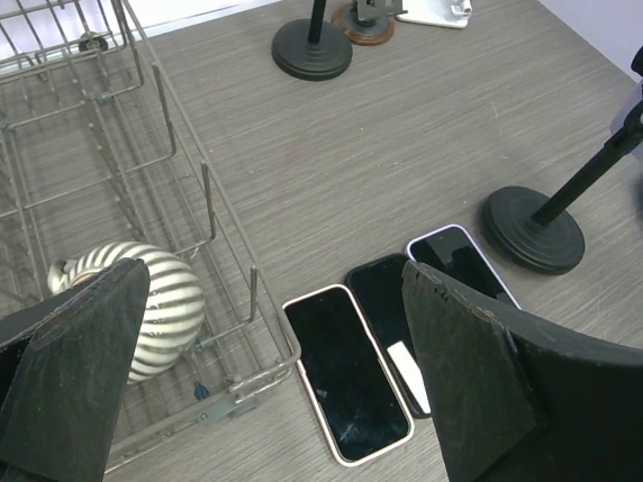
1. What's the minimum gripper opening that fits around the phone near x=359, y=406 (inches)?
3.0 inches
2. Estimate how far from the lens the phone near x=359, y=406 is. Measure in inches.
15.1 inches
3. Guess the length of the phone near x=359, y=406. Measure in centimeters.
14.9 centimeters
